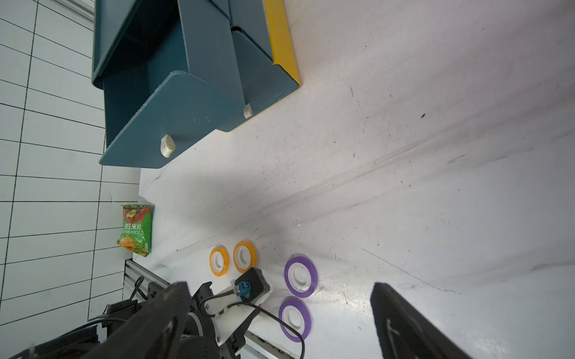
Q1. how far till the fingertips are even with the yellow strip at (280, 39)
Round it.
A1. Approximately 12 inches

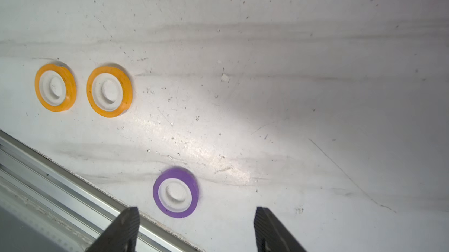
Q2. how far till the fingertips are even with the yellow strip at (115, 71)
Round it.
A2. Approximately 5 inches

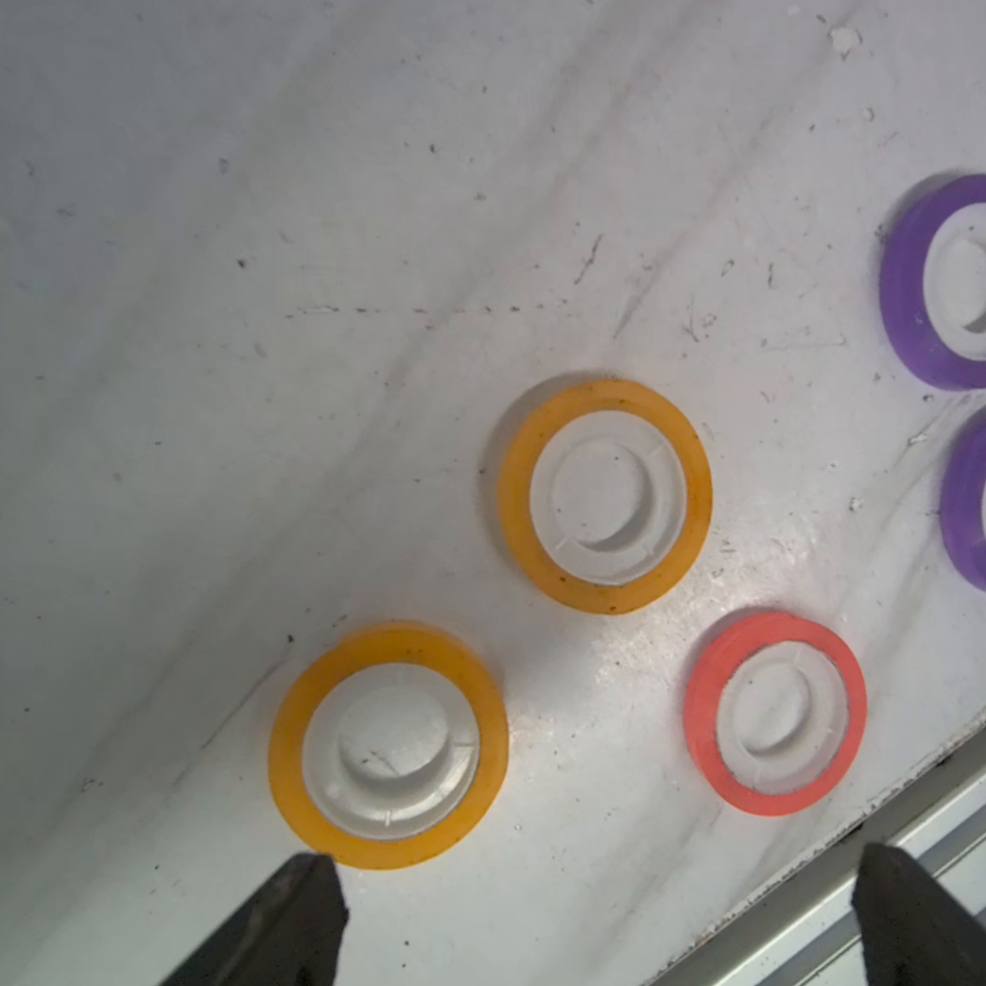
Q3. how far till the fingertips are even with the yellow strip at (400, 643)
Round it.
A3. Approximately 2 inches

